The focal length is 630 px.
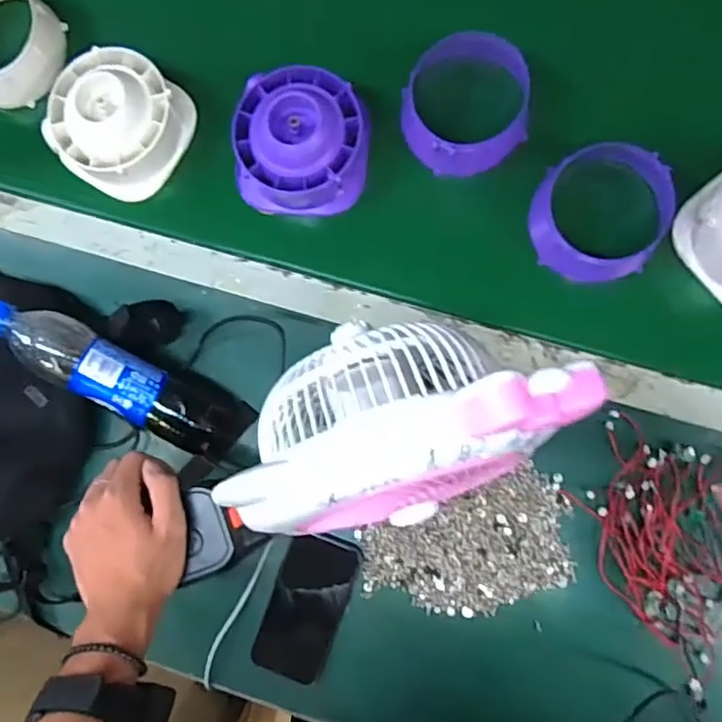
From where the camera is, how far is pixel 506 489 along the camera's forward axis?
618 mm

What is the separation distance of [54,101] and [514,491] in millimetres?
614

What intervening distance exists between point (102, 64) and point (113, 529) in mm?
479

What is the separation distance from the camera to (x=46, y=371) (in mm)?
582

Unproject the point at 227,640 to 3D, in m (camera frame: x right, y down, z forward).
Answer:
(-0.138, 0.290, 0.614)

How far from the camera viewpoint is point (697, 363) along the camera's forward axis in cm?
98.1

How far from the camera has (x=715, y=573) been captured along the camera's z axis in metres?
0.602

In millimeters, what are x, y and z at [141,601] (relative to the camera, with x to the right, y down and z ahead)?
(-164, 180, 443)

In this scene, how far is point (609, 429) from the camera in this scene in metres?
0.625

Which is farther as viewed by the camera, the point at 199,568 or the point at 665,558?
the point at 665,558

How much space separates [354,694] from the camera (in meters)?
0.588

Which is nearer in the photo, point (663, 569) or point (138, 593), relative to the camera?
point (138, 593)

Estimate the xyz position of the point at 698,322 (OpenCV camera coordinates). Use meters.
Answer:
(0.494, -0.050, 0.964)

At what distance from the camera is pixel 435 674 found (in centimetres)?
61.9

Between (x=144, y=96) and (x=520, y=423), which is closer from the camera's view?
(x=520, y=423)

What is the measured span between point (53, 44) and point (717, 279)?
0.730 metres

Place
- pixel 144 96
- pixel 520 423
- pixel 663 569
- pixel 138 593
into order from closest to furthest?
pixel 520 423 < pixel 138 593 < pixel 663 569 < pixel 144 96

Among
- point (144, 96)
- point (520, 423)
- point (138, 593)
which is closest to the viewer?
point (520, 423)

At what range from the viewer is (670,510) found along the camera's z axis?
0.602m

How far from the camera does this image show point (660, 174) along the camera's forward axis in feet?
2.029

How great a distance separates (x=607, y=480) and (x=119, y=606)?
458 millimetres

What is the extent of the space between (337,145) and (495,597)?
1.545ft

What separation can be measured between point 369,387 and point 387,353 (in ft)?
0.096
